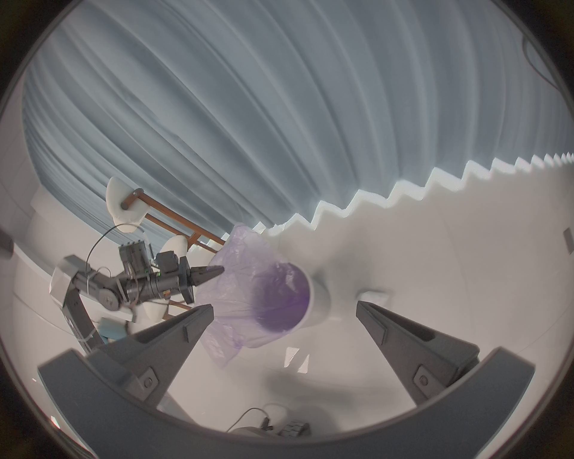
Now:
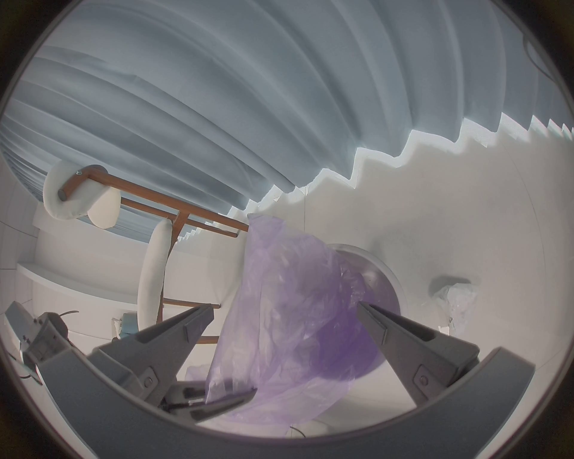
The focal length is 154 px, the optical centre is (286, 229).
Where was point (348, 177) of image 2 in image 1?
[310, 222]
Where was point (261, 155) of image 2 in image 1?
[252, 202]
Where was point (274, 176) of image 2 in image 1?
[260, 216]
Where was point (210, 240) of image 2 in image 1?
[201, 258]
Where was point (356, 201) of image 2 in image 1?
[313, 238]
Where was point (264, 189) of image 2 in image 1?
[252, 224]
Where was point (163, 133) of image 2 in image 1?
[189, 176]
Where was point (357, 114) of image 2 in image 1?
[315, 181]
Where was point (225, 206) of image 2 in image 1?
[220, 231]
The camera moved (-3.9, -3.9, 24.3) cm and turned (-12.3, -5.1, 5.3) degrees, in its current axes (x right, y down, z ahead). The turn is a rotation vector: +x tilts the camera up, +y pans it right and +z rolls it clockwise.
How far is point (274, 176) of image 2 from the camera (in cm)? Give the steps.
In image 1: (260, 216)
Lens distortion: small
Corrected for the turn = (260, 216) rotated by (12.3, 5.1, -5.3) degrees = (271, 184)
Shift in y = 184 - 176 = 8 px, too small to triangulate
Depth by eye ≈ 54.6 cm
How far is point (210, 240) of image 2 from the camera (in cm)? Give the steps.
In image 1: (201, 258)
Lens distortion: too large to triangulate
Depth by eye ≈ 107.3 cm
